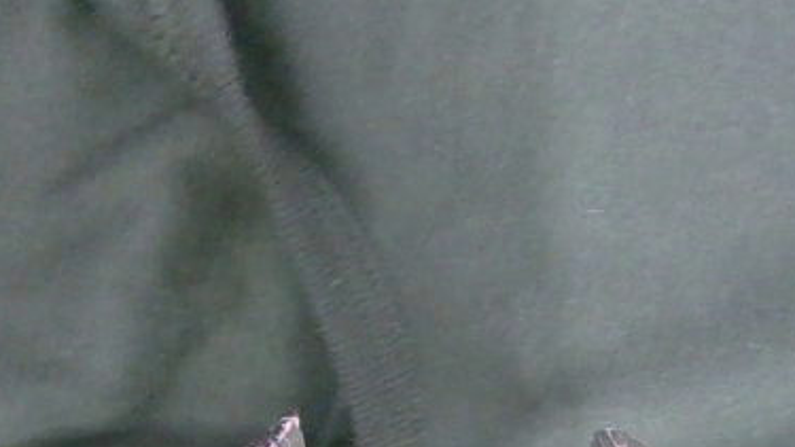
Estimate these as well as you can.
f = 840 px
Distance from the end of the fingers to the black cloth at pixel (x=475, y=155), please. 6.2 centimetres
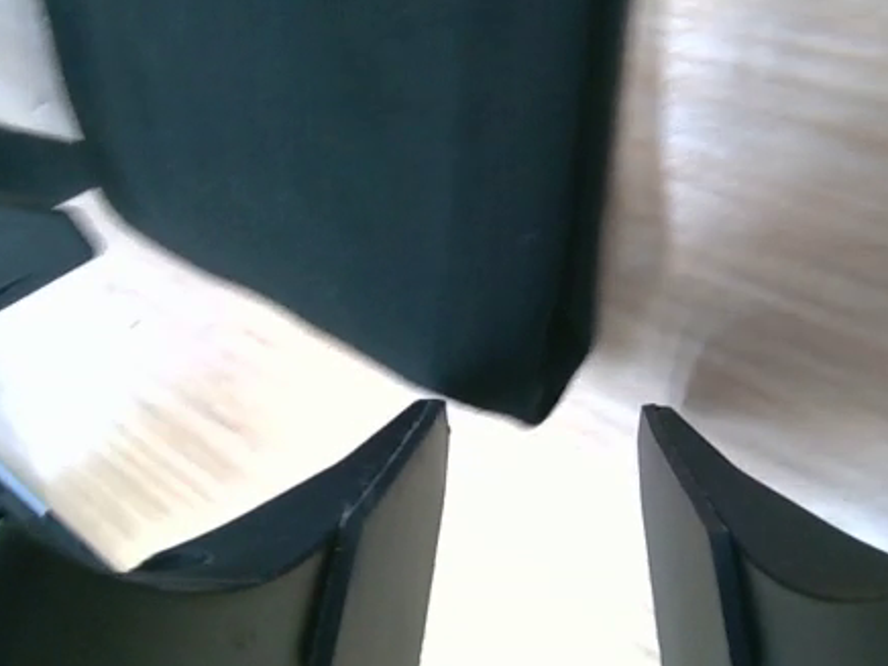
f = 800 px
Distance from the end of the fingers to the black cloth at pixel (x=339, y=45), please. 8.2 centimetres
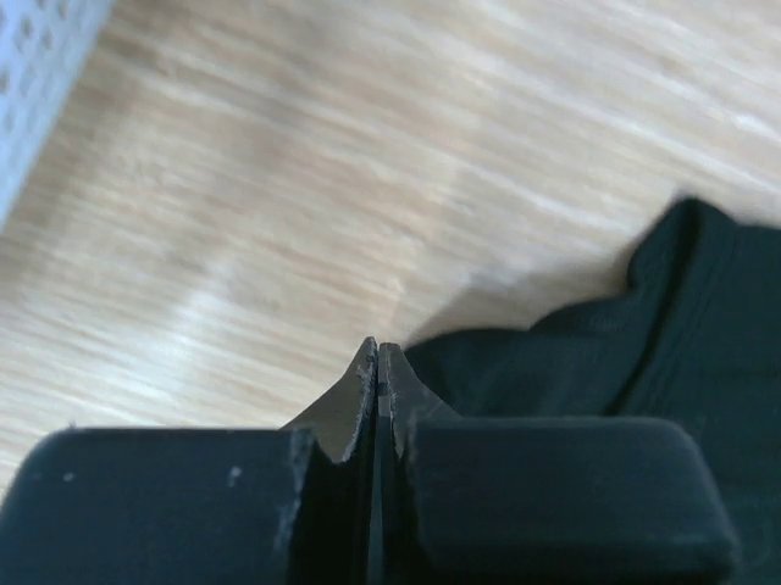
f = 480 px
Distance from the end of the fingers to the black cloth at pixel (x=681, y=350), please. 11.8 centimetres
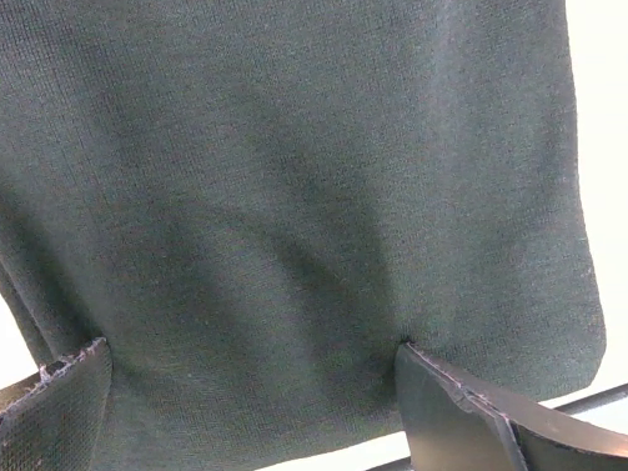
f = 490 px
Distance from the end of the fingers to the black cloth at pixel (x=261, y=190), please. 5.2 centimetres
